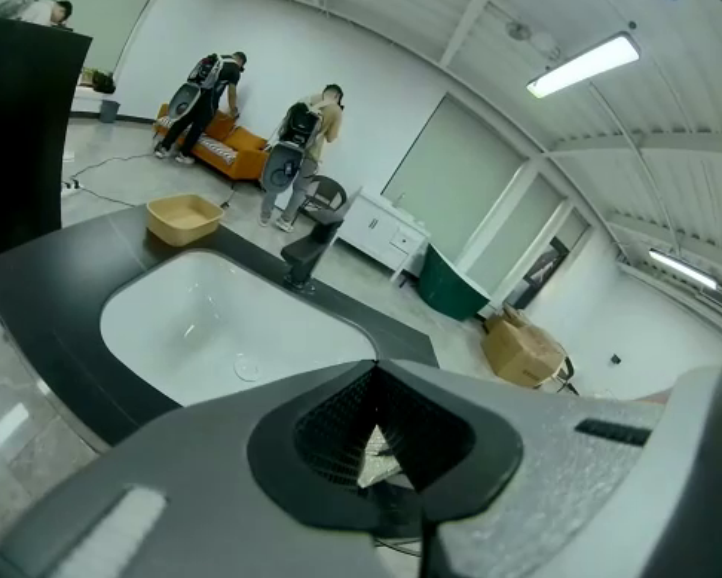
range to pixel column 529, row 245 = 3.15 meters.
foreground pick, pixel column 559, row 254 vs pixel column 492, row 183 = Pixel column 492, row 183.
pixel column 386, row 107 camera depth = 2.42 meters.
pixel column 398, row 124 depth from viewpoint = 2.52 meters.
